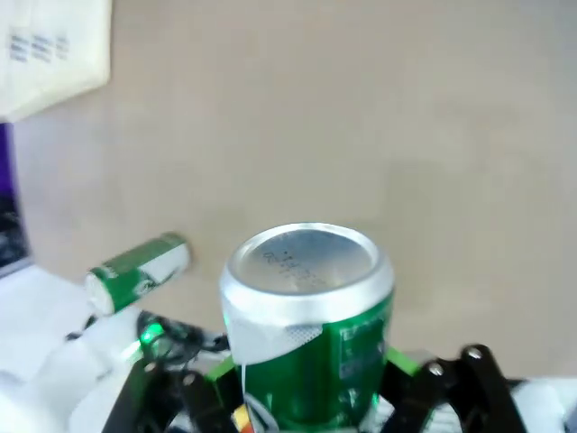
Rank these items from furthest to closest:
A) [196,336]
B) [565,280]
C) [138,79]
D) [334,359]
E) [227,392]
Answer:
[196,336], [138,79], [565,280], [227,392], [334,359]

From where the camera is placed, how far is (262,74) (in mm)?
304

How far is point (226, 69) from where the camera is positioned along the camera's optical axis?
316 mm

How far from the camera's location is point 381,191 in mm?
292

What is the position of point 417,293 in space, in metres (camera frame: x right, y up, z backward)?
(0.129, -0.070, -0.302)

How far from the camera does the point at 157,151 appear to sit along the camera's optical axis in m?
0.376

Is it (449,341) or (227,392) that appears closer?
(227,392)

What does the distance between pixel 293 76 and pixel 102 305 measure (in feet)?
0.972

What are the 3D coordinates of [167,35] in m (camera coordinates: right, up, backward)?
(-0.149, 0.230, -0.332)

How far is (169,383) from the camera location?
0.350 ft

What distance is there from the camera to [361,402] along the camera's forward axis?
0.315 feet

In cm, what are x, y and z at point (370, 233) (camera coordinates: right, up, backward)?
(7.9, -0.9, -30.6)

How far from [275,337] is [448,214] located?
0.242 m

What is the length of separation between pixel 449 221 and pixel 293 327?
24.1 centimetres

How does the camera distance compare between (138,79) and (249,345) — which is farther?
(138,79)

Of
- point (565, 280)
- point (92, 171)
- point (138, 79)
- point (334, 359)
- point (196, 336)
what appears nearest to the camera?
point (334, 359)

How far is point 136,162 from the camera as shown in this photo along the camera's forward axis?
395 millimetres

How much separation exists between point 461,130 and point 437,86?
44mm

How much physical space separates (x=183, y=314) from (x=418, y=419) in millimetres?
403

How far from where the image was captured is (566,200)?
222 mm

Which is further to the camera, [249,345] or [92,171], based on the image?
[92,171]

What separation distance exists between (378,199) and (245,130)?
15.2cm

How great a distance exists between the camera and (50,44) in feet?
0.891
